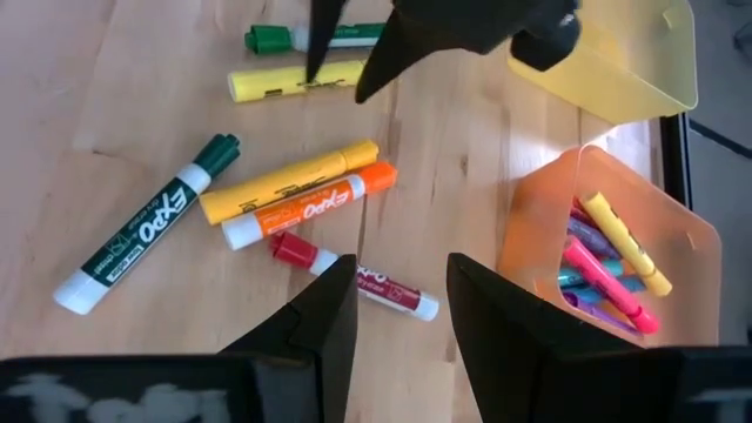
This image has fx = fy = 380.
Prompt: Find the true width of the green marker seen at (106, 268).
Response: approximately 1.7 centimeters

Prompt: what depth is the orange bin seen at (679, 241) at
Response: approximately 35.5 centimeters

